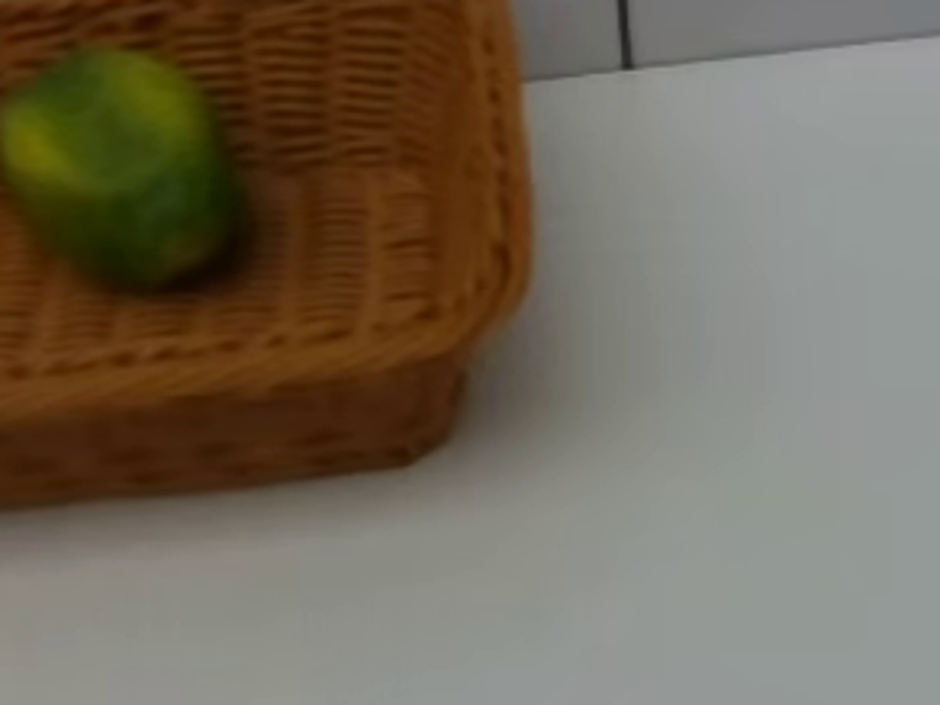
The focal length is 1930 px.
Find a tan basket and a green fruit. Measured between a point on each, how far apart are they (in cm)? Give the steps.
Tan basket: at (397, 111), depth ~ 62.5 cm
Green fruit: at (117, 165), depth ~ 55.1 cm
Offset across the image ~ 7.6 cm
Depth offset = 62.5 - 55.1 = 7.4 cm
Total distance = sqrt(offset across the image**2 + depth offset**2) = sqrt(7.6**2 + 7.4**2) = 10.6 cm
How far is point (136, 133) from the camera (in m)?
0.553
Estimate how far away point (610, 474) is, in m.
0.534
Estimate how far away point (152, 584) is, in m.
0.520
